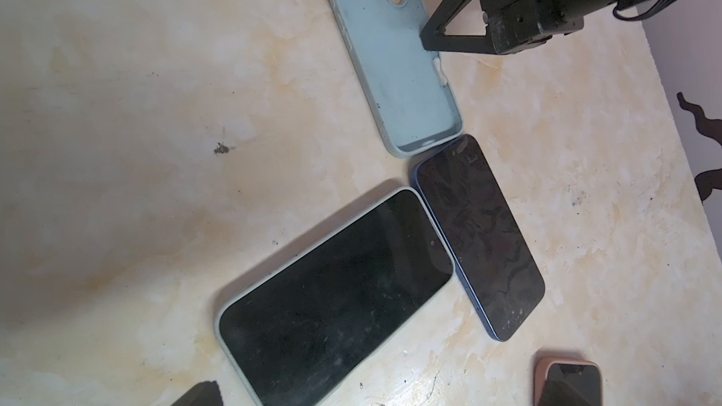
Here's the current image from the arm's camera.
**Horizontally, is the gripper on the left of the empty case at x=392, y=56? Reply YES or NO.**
YES

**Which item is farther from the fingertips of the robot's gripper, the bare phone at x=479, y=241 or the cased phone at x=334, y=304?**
bare phone

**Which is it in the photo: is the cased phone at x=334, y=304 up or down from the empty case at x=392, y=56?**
down

